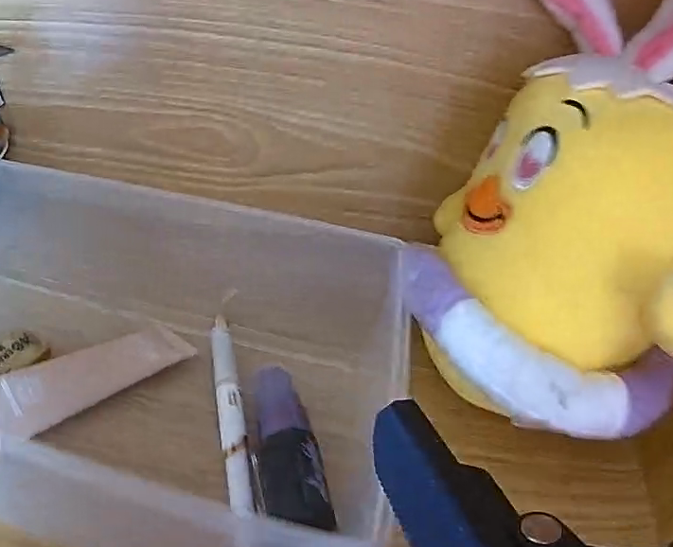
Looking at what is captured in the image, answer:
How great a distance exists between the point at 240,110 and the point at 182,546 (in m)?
0.265

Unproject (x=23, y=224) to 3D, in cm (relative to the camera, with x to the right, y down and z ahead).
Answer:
(-17.5, -2.8, 29.5)

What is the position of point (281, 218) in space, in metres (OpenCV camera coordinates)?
(-0.026, -0.026, 0.278)

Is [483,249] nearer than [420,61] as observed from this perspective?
Yes

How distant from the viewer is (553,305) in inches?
9.03

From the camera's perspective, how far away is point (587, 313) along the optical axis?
0.737ft

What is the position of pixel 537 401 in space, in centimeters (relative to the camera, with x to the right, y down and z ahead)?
(8.0, 4.9, 21.6)

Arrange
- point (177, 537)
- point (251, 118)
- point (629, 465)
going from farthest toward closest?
point (251, 118) → point (629, 465) → point (177, 537)

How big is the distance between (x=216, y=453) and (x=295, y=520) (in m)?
0.058

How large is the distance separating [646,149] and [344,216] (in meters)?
0.217

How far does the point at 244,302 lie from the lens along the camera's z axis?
1.012 ft

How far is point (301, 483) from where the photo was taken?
219mm

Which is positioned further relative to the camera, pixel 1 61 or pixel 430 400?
pixel 1 61

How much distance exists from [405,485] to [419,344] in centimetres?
23.8

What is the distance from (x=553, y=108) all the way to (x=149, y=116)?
0.813 feet

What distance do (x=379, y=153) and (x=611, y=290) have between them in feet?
0.613

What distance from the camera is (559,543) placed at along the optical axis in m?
0.076

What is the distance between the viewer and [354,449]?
264 mm

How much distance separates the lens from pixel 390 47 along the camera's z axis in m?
0.327

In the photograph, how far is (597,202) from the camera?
219mm

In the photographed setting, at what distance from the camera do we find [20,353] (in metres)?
0.250

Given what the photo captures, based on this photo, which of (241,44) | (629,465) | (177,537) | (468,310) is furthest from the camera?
(241,44)

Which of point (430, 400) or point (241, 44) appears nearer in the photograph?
point (430, 400)
